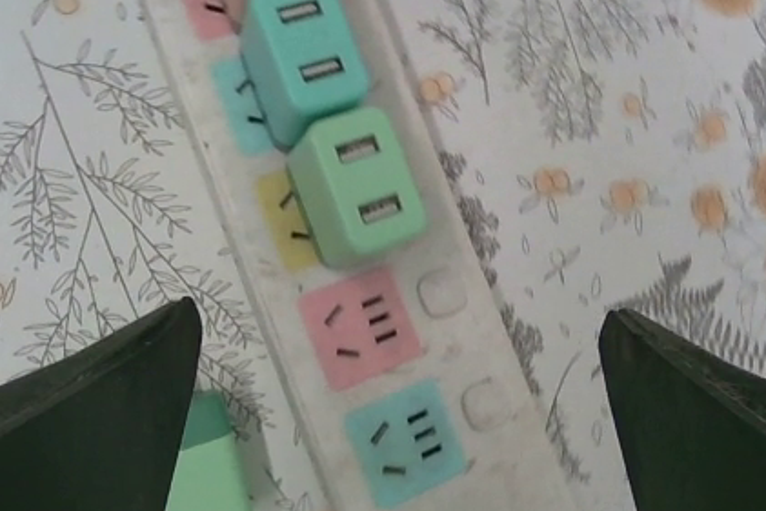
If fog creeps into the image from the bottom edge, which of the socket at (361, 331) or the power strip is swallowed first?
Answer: the power strip
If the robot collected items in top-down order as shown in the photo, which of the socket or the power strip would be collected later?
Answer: the power strip
